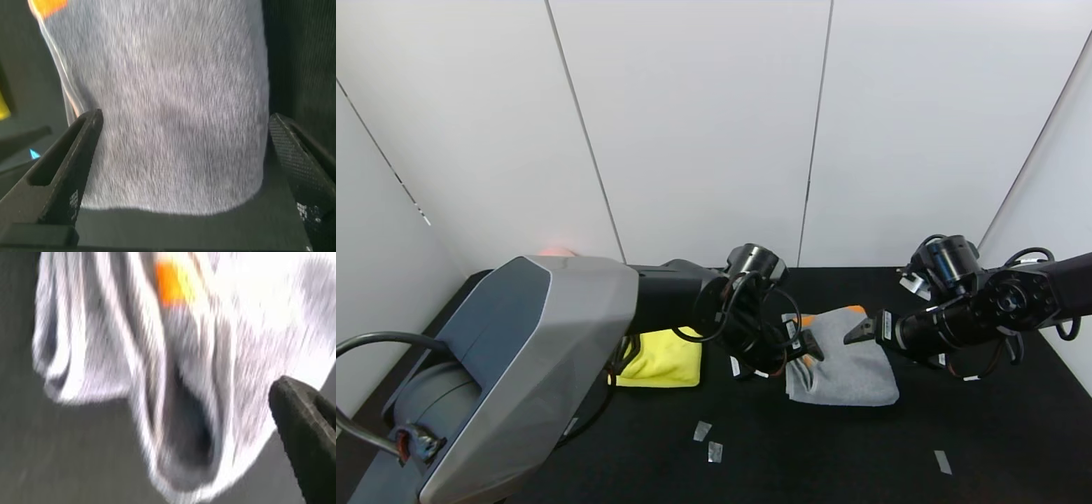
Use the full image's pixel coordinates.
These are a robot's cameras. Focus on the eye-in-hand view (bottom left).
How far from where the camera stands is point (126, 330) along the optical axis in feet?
0.45

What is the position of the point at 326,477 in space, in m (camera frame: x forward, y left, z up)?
(0.100, -0.036, -0.023)

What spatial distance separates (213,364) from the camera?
14.4 cm

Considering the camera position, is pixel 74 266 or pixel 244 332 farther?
pixel 244 332

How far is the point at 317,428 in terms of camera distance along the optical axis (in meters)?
0.10

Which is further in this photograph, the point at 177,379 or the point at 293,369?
the point at 293,369

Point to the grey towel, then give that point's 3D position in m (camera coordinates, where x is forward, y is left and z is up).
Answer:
(214,292), at (0.145, -0.015, 0.029)

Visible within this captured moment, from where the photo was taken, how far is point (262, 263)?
0.538 feet

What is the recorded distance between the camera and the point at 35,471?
0.587 feet

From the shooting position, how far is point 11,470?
0.17m

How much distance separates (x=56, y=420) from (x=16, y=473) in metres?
0.03

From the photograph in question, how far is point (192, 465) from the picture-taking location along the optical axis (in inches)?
5.75

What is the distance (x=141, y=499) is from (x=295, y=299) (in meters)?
0.15

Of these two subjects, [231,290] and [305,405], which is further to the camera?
[231,290]

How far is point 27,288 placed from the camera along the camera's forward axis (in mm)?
137

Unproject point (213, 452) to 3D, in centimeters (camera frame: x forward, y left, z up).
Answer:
(14.6, -1.5, -2.7)

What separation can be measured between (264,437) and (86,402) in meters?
0.08

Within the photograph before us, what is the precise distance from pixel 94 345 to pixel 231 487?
236 millimetres
